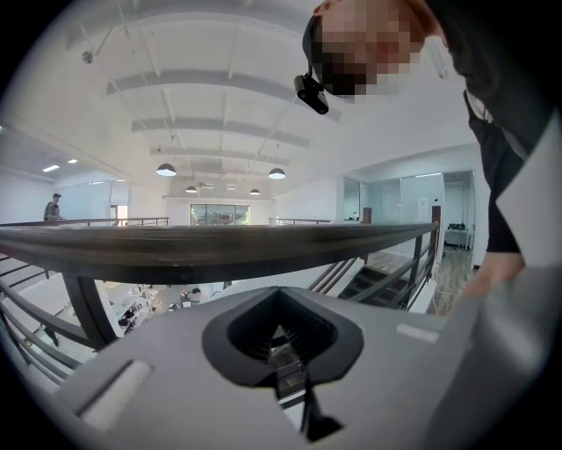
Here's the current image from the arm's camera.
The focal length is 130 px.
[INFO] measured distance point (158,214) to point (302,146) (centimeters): 557
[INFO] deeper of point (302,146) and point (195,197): point (195,197)
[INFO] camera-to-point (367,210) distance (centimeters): 197
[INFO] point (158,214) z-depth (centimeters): 402
